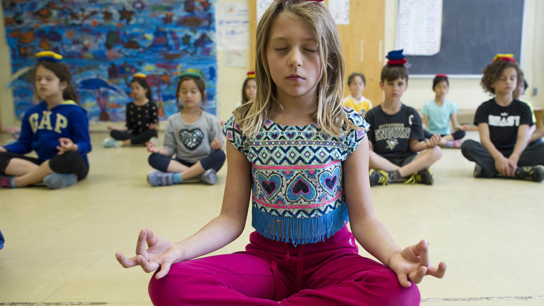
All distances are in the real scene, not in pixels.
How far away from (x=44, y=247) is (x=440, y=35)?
497 cm

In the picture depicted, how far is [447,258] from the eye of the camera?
1326 millimetres

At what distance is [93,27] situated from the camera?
552cm

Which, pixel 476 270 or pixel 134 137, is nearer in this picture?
pixel 476 270

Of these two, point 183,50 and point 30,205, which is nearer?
point 30,205

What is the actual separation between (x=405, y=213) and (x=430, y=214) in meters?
0.10

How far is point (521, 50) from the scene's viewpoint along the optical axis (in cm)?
518

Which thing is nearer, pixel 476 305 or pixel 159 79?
pixel 476 305

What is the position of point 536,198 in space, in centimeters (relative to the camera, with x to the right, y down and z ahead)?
(131, 23, 207)

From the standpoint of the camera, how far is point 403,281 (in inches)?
28.0

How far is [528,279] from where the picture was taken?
1172 millimetres

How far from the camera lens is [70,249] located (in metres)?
1.45

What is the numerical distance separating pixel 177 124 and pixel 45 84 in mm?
789

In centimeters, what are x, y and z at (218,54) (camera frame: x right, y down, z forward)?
(-71, -129, 550)

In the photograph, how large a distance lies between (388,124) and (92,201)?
1.75 metres

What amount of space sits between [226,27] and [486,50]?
10.7 ft

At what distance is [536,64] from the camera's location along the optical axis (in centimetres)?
529

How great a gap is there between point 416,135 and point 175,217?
5.20ft

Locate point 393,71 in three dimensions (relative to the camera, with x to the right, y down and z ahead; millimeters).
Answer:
(746, -501, 2559)

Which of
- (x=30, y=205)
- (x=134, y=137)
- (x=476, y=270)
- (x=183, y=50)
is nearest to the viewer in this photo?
(x=476, y=270)

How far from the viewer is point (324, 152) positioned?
35.5 inches

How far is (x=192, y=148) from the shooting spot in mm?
2686

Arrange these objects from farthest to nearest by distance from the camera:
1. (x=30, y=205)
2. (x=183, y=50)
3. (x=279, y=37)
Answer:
1. (x=183, y=50)
2. (x=30, y=205)
3. (x=279, y=37)
